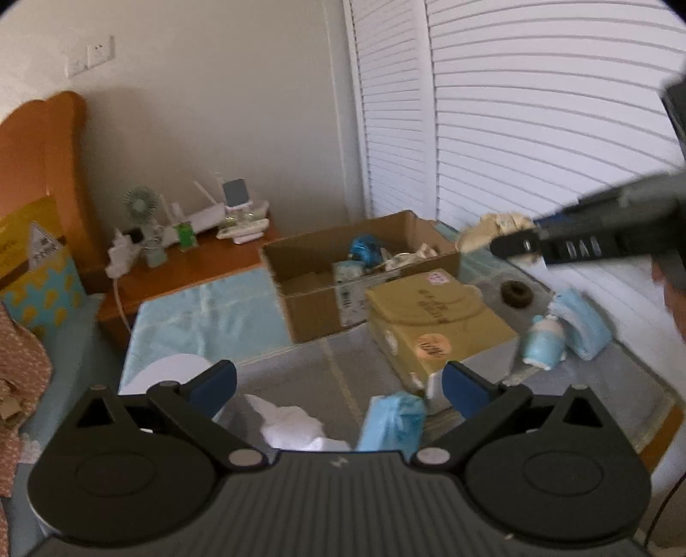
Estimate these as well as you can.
[request] depth of the point at (272, 115) relative to the point at (368, 266), how much more
Options: 43.5 centimeters | 67.3 centimeters
[reply] 43.5 centimeters
[request] Tell me the distance from the viewpoint to the point at (601, 313).
Options: 54.3 centimeters | 31.0 centimeters
[reply] 31.0 centimeters
[request] Tell me whether the point at (311, 343) is closer to the camera than the point at (356, 396).
Options: Yes | No
[reply] No
[request] Checking: how far is the point at (476, 214) from my camera right now?
Options: 28.5 centimeters | 172.4 centimeters | 52.0 centimeters | 94.6 centimeters
[reply] 52.0 centimeters
[request] From the camera, how far is the point at (220, 346)?
Options: 21.5 centimeters | 37.1 centimeters | 12.5 centimeters
[reply] 37.1 centimeters
